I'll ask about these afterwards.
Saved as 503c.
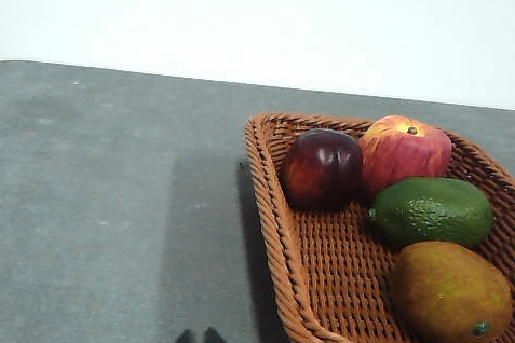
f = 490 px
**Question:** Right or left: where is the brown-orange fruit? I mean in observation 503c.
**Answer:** right

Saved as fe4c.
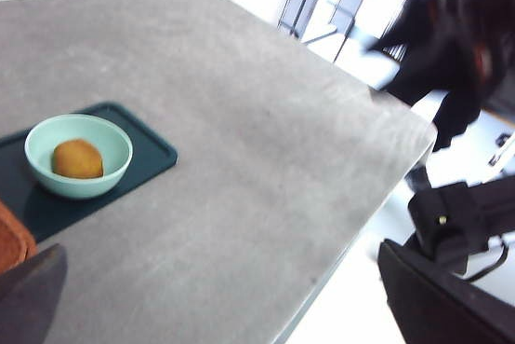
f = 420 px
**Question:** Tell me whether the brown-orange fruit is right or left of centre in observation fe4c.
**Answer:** left

